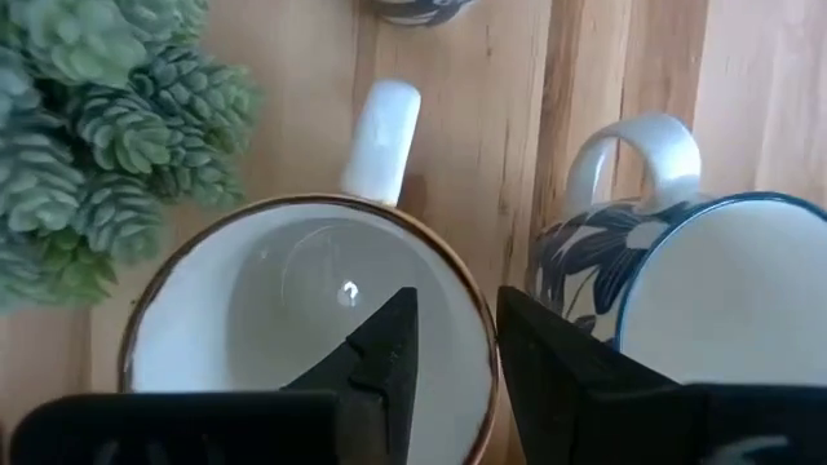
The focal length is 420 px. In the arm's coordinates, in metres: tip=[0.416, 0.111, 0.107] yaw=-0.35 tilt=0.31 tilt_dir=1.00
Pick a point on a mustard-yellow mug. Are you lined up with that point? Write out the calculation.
Mustard-yellow mug: at (304, 310)
Going straight down, the gripper lands at: (462, 304)
Offset right in the picture ≈ -0.045 m
Offset up in the picture ≈ -0.008 m
Picture right, in the arm's axes = (cos(yaw), sin(yaw)) = (cos(-0.35), sin(-0.35)) = (0.939, -0.343)
Picture up, in the arm's axes = (-sin(yaw), cos(yaw)) = (0.343, 0.939)
Move = offset right * picture right + offset up * picture up = -0.045 * (0.939, -0.343) + (-0.008) * (0.343, 0.939) = (-0.045, 0.008) m
Goal = tip + move = (0.416, 0.111) + (-0.045, 0.008) = (0.371, 0.119) m
Length of the move = sqrt((-0.045)^2 + 0.008^2) = 0.046 m
Lined up (within 0.02 m)? 0.046 >= 0.02, so no
